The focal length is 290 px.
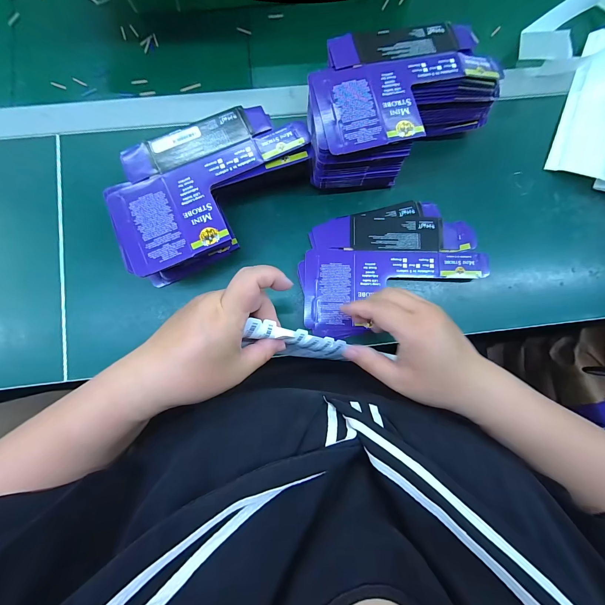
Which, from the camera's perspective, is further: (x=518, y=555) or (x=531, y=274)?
(x=531, y=274)

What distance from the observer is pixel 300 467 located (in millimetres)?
182

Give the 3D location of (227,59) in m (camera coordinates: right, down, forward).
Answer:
(-0.099, -0.323, 0.379)

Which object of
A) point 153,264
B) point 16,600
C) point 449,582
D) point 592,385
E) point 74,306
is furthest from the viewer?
point 592,385

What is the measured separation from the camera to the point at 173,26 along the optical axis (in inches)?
14.87

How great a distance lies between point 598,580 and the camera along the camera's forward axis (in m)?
0.165

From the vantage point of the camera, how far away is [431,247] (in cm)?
34.0

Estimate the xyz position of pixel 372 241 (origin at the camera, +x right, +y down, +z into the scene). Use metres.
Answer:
(0.084, -0.073, 0.342)

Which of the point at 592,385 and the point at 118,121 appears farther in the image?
the point at 592,385

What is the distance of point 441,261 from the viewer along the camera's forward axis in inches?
13.27

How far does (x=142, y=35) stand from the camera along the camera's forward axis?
375 mm

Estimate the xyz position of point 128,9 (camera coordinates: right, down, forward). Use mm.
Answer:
(-230, -389, 378)

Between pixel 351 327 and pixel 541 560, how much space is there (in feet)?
0.712

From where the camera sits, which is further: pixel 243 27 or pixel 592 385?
pixel 592 385

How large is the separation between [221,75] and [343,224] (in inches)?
10.24

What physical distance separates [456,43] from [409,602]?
47.5 centimetres

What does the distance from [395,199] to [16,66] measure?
0.515 m

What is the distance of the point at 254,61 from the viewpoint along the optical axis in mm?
381

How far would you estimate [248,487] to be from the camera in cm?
16.6

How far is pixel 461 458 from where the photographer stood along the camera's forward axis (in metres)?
0.211

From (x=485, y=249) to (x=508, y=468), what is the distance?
23.5 cm

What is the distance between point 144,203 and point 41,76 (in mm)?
275

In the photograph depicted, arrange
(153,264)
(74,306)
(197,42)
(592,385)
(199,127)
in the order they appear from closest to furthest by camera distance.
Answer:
(153,264) → (199,127) → (74,306) → (197,42) → (592,385)
